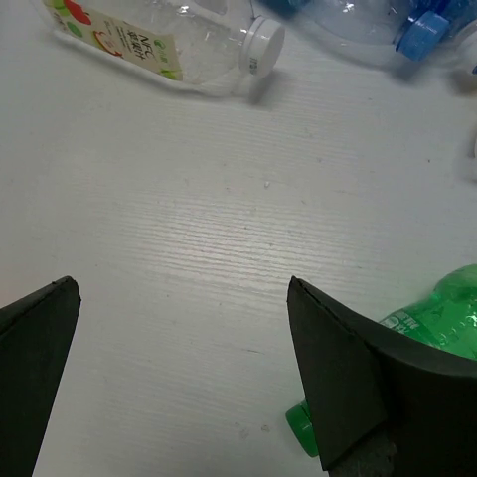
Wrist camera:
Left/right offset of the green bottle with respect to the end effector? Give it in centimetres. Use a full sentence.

I need to move sideways to line up with the green bottle, and the move is 16.2 cm right.

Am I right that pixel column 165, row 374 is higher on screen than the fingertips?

No.

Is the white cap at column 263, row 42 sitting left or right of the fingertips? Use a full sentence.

Horizontally, the white cap at column 263, row 42 is offset from the gripper to the right.

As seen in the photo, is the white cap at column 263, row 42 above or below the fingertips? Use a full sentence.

The white cap at column 263, row 42 appears above the fingertips in the photo.

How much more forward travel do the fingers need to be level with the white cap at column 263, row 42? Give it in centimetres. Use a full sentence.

The along-axis distance from the fingertips to the white cap at column 263, row 42 works out to 20.8 cm.

